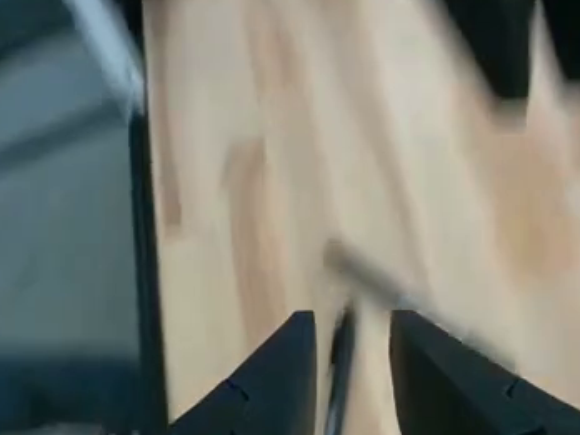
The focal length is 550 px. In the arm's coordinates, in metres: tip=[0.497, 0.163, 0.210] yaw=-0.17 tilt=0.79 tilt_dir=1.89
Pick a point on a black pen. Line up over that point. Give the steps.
Black pen: at (342, 344)
Spot straight below the gripper: (505, 396)
Gap right in the picture ~ -0.093 m
Gap up in the picture ~ 0.032 m
Picture right, in the arm's axes = (cos(yaw), sin(yaw)) = (cos(-0.17), sin(-0.17)) = (0.986, -0.169)
Picture up, in the arm's axes = (-sin(yaw), cos(yaw)) = (0.169, 0.986)
Move = gap right * picture right + gap up * picture up = -0.093 * (0.986, -0.169) + 0.032 * (0.169, 0.986) = (-0.086, 0.047) m
Target = tip + move = (0.497, 0.163) + (-0.086, 0.047) = (0.411, 0.210) m
Length of the move = sqrt((-0.086)**2 + 0.047**2) = 0.098 m
Lined up before moving (within 0.02 m)? 0.098 >= 0.02, so no
